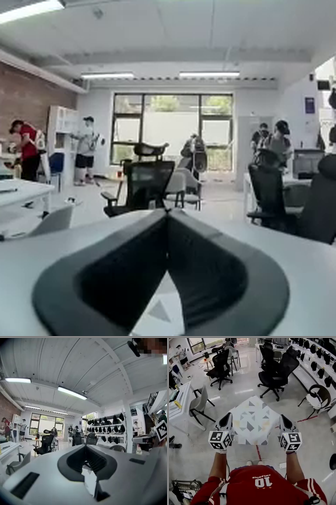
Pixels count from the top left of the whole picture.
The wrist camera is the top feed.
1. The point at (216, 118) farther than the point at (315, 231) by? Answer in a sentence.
Depth difference is 326 cm.
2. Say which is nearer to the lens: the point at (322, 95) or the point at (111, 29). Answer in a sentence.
I'd say the point at (111, 29).
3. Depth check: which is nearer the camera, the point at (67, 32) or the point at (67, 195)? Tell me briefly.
the point at (67, 32)
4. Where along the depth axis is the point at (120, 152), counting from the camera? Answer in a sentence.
I'd say 476 cm.
